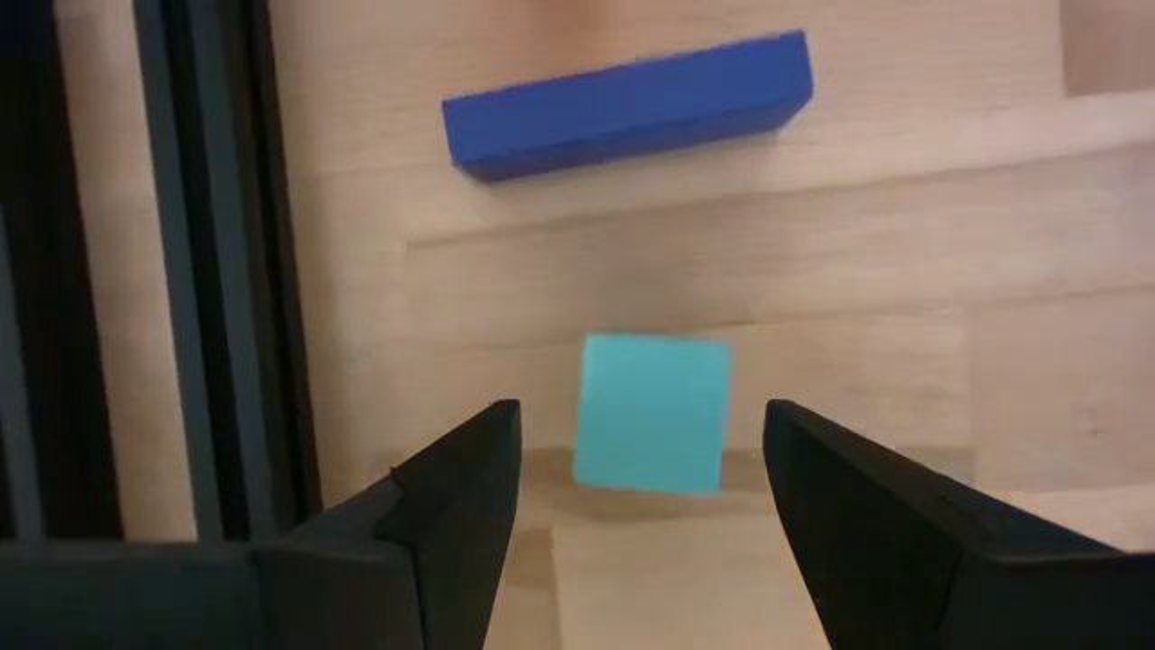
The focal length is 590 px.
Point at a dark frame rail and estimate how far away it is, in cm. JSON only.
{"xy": [213, 271], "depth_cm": 12.7}
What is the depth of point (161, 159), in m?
0.12
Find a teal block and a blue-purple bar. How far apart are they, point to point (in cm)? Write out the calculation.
Teal block: pixel (654, 414), depth ≈ 11.7 cm
Blue-purple bar: pixel (628, 105), depth ≈ 12.3 cm
Difference in the image plane ≈ 6.4 cm
Depth difference = 12.3 − 11.7 = 0.6 cm
Total distance = √(difference in the image plane² + depth difference²) = √(6.4² + 0.6²) = 6.4 cm
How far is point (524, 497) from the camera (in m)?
0.14
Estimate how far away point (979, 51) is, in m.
0.14
